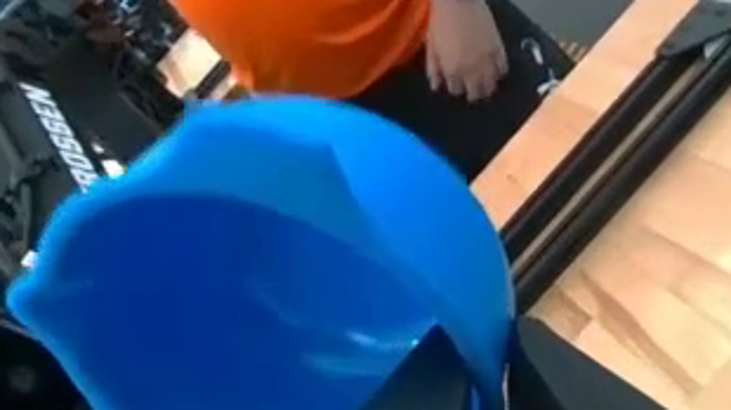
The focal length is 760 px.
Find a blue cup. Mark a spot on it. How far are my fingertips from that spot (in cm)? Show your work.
Where the fingertips would meet: at (502, 352), depth ≈ 10.9 cm
Blue cup: at (253, 269), depth ≈ 12.7 cm
Ahead = object depth - fingertip depth = 12.7 - 10.9 = 1.8 cm
Right of the fingertips ≈ -4.0 cm
Down from the fingertips ≈ -1.1 cm
Total distance = √(ahead² + right² + down²) = √(1.8² + (-4.0)² + (-1.1)²) = 4.5 cm
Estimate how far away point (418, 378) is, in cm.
8.4
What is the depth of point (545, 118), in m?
0.710
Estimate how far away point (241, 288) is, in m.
0.128
